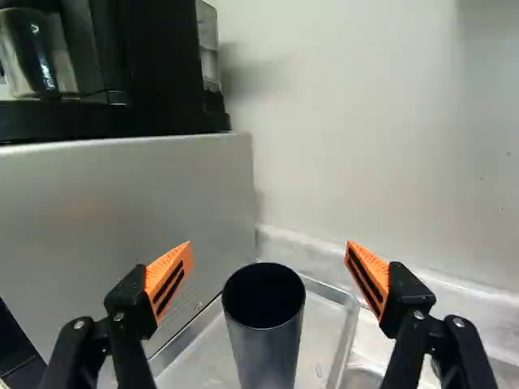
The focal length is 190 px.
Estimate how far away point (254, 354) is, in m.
0.182
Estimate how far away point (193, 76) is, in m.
0.278
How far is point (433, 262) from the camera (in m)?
0.336
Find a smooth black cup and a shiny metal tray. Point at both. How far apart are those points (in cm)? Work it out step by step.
Smooth black cup: pixel (263, 295), depth: about 24.9 cm
Shiny metal tray: pixel (197, 360), depth: about 29.4 cm
Difference across the image: about 15.9 cm
Depth difference = 29.4 - 24.9 = 4.5 cm
Total distance = sqrt(difference across the image^2 + depth difference^2) = sqrt(15.9^2 + 4.5^2) = 16.5 cm
